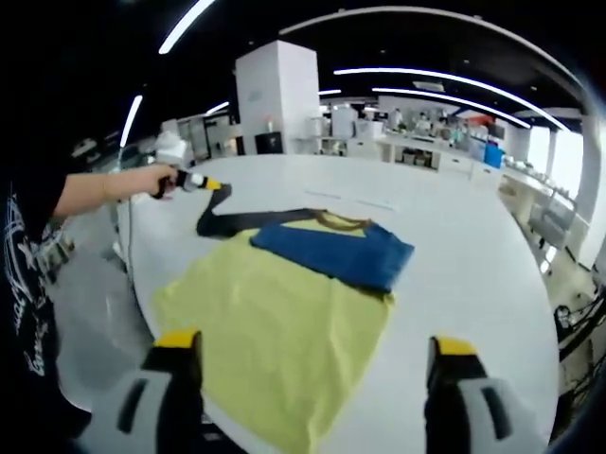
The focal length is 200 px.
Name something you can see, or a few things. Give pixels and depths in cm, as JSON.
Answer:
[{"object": "garment", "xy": [284, 312], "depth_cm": 26.5}]

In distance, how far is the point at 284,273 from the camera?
33.0 cm

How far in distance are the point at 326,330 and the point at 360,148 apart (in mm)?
2322

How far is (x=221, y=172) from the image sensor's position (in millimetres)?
1087

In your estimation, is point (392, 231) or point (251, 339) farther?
point (392, 231)

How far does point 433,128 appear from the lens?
3790mm

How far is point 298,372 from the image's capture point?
191 millimetres

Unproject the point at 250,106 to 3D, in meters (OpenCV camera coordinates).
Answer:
(-0.864, -1.926, 2.225)

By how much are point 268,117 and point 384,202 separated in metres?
2.425

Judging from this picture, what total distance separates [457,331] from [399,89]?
21.635 ft

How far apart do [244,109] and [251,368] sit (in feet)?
10.098

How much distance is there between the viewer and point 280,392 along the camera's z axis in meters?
0.170

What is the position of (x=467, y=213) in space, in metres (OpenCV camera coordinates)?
(0.488, -0.093, 0.481)

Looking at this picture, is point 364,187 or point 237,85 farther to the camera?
point 237,85

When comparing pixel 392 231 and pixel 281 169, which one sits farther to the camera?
pixel 281 169

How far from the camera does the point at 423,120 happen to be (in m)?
3.823

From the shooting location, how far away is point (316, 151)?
273.0cm

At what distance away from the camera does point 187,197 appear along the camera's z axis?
763mm
